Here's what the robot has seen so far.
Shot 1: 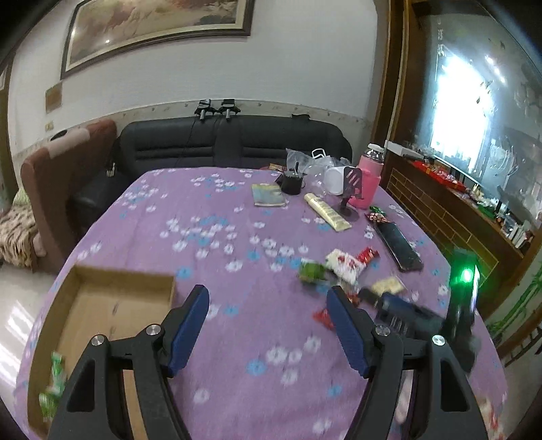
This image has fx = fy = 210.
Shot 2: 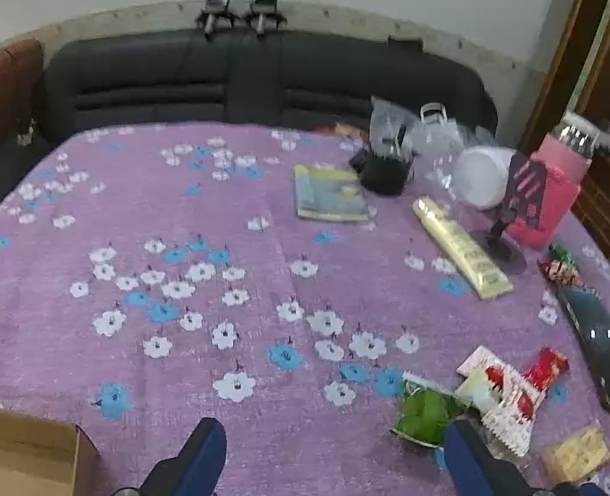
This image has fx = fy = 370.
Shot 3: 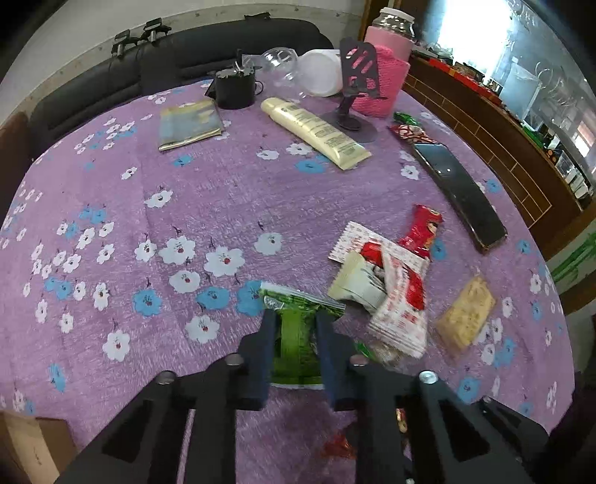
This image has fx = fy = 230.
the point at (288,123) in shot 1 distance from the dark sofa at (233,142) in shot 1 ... 0.43 m.
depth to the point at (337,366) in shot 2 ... 0.24 m.
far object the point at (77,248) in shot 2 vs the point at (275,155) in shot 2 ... The point at (275,155) in shot 2.
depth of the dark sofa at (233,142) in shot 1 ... 1.31 m.
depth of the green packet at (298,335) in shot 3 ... 0.10 m.
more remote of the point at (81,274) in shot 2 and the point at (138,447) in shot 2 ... The point at (81,274) in shot 2.
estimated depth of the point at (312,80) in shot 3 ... 0.26 m.
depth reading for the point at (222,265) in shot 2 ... 0.31 m.
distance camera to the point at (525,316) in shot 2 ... 0.31 m.
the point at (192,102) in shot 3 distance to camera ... 0.26 m.
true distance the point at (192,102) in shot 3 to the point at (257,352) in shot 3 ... 0.35 m.
